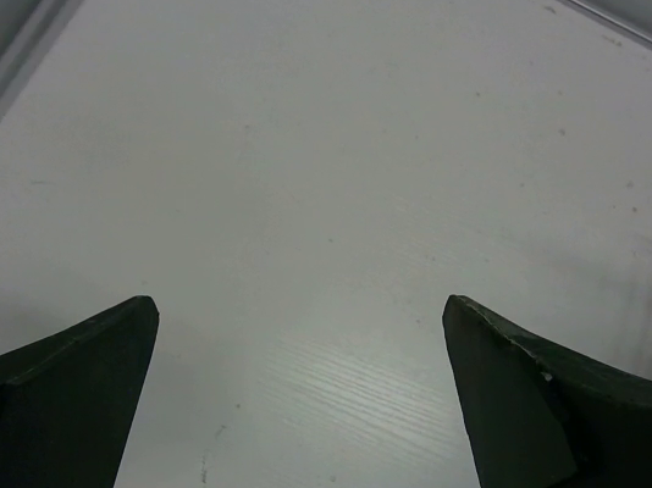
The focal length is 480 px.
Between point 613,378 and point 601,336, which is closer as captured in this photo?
point 613,378

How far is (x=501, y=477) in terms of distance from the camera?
10.4 centimetres

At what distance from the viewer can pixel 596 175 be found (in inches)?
19.38

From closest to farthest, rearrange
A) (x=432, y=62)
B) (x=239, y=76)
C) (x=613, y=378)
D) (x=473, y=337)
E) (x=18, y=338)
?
(x=613, y=378), (x=473, y=337), (x=18, y=338), (x=239, y=76), (x=432, y=62)

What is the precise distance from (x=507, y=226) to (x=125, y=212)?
0.339 metres

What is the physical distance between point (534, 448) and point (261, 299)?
1.005ft

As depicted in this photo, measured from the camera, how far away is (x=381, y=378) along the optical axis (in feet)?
1.264

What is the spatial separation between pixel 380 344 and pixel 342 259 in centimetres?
7.8

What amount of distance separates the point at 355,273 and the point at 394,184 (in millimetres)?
93

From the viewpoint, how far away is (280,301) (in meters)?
0.384

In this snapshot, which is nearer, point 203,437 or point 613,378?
point 613,378

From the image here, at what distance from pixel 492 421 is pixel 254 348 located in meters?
0.280

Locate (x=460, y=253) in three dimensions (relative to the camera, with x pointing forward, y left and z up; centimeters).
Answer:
(43.3, -12.1, -0.8)

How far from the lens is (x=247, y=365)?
36.4 cm

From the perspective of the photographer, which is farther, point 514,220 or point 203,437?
point 514,220

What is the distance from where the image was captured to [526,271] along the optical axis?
44.3cm

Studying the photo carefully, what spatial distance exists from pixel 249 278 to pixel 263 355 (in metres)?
0.062

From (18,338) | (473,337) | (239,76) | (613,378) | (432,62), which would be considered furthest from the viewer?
(432,62)

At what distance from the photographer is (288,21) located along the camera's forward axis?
0.460 m

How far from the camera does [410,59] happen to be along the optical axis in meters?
0.479

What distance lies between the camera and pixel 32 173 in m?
0.368

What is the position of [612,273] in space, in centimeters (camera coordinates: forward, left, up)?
(46.4, -27.7, -2.9)

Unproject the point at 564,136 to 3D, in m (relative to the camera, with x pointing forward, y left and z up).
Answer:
(0.496, -0.246, 0.111)
